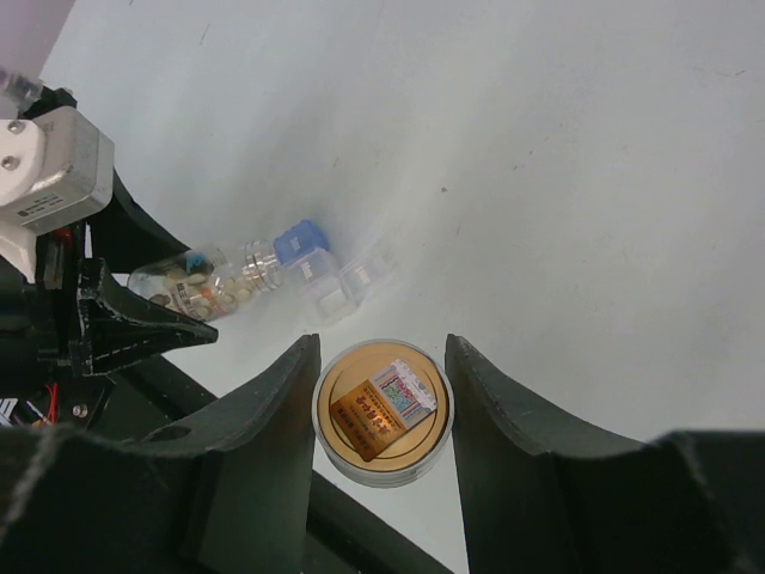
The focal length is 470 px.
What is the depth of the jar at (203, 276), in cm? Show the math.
True size ≈ 4.8 cm
Opposite edges: (195, 250), (217, 316)
Apparent size = sqrt((217 - 195)^2 + (316 - 250)^2) = 70 px
Distance from the camera = focal length * true size / apparent size = 470 * 4.8 / 70 = 32.2 cm
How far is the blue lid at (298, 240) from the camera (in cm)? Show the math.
True size ≈ 2.7 cm
Opposite edges: (293, 226), (305, 255)
Apparent size = sqrt((305 - 293)^2 + (255 - 226)^2) = 31 px
Distance from the camera = focal length * true size / apparent size = 470 * 2.7 / 31 = 40.9 cm
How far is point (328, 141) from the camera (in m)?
0.414
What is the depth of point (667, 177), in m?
0.309
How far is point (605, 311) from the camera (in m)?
0.311
